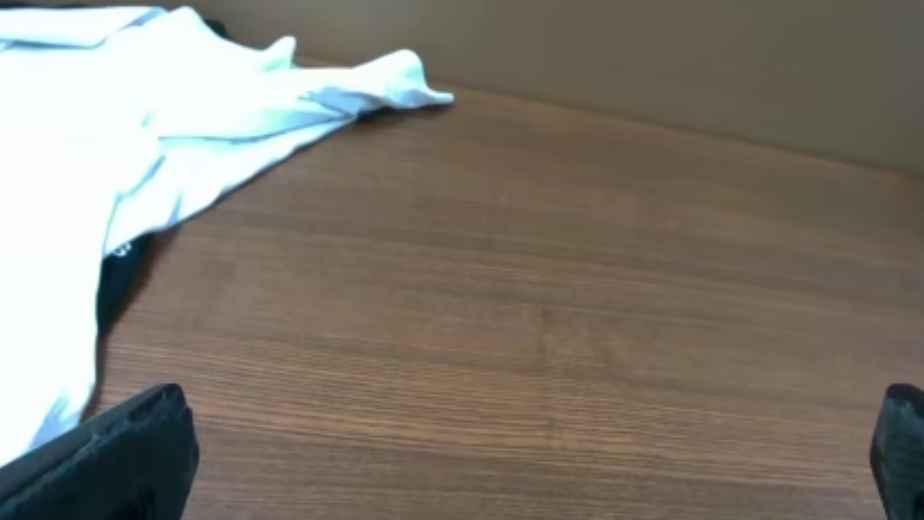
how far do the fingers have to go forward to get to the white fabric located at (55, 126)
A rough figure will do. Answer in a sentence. Depth-wise, along the approach, the white fabric located at (55, 126) lies in front of the fingers by 291 millimetres.
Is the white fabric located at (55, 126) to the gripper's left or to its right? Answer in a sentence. In this image, the white fabric located at (55, 126) sits on the gripper's left.
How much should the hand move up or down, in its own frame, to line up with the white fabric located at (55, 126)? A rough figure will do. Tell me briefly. You'd move 78 millimetres down.
